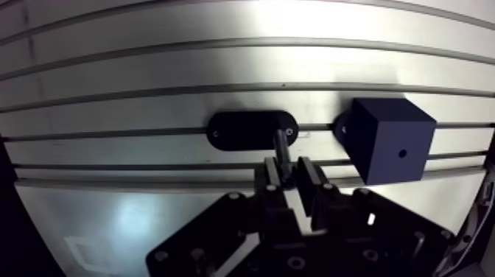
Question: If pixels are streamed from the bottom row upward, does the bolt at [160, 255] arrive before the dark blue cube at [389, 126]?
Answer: Yes.

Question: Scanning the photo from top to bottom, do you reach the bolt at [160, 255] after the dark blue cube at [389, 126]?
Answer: Yes.

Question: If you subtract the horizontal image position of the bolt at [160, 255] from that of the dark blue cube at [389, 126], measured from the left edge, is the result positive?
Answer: Yes.

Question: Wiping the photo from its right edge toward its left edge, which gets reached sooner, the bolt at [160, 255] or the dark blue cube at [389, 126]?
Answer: The dark blue cube.

